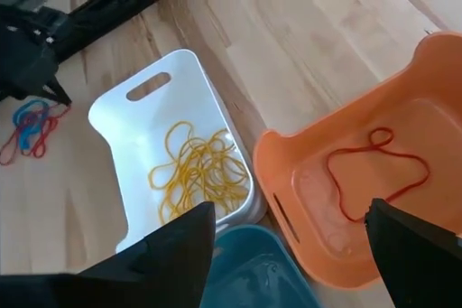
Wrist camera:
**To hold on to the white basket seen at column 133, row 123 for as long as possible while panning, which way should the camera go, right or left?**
left

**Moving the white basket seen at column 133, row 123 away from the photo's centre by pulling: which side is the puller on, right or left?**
left

